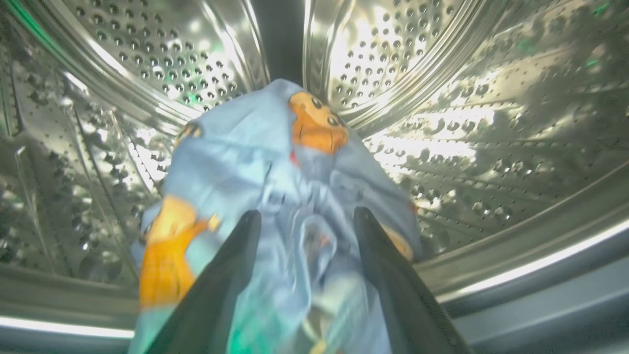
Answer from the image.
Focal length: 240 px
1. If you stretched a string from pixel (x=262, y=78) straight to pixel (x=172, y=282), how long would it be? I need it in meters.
0.236 m.
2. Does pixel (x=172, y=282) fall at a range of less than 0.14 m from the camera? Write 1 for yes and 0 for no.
1
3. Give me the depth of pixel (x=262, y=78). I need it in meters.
0.266 m.
